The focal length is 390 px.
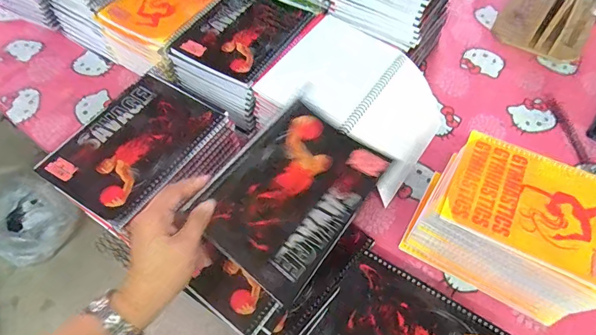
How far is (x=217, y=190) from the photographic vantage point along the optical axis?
16.95 inches

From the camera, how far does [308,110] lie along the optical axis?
0.481 m

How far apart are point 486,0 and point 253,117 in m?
0.586

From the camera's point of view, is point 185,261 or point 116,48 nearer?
point 185,261

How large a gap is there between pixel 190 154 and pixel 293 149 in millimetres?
137

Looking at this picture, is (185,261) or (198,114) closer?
(185,261)

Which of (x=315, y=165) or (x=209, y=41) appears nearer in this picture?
(x=315, y=165)

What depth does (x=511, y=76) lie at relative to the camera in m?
0.726

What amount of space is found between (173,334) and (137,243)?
0.882 meters

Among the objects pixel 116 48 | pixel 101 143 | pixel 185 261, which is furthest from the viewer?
pixel 116 48

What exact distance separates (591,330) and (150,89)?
66.6 cm

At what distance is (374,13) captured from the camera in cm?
61.9

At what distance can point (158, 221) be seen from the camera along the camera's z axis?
1.250 ft

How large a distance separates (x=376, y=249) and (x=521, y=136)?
0.335 metres

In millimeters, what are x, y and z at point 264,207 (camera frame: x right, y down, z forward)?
(-37, 45, 441)

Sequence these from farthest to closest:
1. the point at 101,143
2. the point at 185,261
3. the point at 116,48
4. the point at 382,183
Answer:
1. the point at 116,48
2. the point at 382,183
3. the point at 101,143
4. the point at 185,261

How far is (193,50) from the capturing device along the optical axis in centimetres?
62.3

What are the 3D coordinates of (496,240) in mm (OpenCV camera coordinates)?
(228, 84, 449)

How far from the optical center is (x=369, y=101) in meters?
0.565

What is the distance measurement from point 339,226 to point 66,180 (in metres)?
0.344

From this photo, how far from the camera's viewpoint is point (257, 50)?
616 millimetres

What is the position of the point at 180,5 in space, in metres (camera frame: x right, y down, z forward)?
(-0.205, -0.281, 0.680)

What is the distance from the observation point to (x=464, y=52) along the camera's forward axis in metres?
0.766
